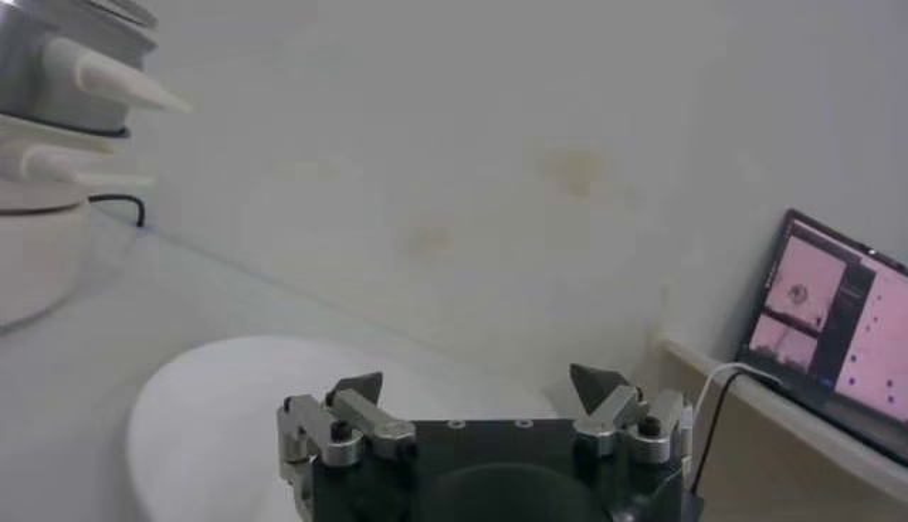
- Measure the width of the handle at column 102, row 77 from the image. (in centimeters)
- 2.2 centimeters
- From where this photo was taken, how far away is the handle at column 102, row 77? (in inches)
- 10.3 inches
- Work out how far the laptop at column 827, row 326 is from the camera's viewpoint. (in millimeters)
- 700 millimeters
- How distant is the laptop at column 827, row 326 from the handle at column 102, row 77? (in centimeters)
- 89.4 centimeters
